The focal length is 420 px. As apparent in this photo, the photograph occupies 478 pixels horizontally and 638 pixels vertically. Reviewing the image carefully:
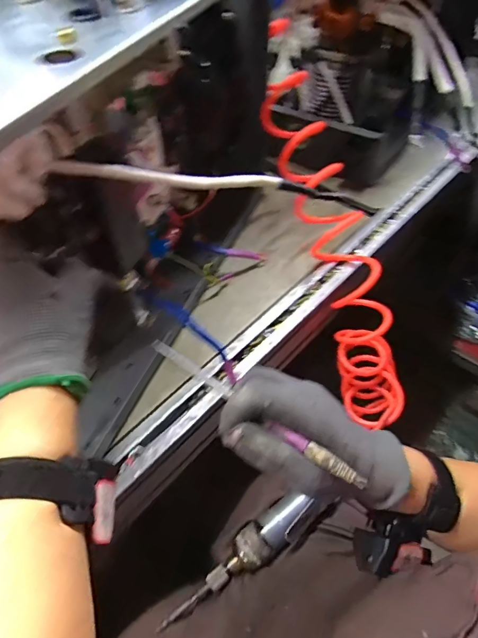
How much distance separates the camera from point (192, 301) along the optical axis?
506 millimetres

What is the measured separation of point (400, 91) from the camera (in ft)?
2.353

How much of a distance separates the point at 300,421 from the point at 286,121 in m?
0.537

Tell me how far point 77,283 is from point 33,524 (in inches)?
6.78

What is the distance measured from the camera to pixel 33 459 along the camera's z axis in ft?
0.714

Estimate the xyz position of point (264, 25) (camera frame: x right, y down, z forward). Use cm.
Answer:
(3.0, -34.6, 49.2)

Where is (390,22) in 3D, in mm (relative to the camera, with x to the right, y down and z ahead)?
(213, -418, 588)

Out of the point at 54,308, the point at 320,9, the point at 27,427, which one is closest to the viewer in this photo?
the point at 27,427

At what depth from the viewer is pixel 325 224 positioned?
1.846 ft

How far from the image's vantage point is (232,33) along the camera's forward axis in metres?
0.499

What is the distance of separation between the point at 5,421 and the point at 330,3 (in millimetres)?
690

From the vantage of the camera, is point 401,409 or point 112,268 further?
point 401,409

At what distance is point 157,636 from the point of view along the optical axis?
0.430 metres

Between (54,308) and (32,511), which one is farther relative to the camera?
(54,308)

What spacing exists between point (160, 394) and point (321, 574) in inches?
9.55

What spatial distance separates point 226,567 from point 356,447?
269 mm

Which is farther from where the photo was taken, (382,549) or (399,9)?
(399,9)

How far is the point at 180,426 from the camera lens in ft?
1.382

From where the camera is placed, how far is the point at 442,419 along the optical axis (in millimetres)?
1140

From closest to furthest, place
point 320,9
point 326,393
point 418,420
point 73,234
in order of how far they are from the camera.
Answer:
point 326,393
point 73,234
point 320,9
point 418,420

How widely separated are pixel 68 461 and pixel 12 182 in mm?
173

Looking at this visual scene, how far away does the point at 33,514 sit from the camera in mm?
205

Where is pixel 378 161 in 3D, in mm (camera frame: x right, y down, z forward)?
(228, -256, 680)
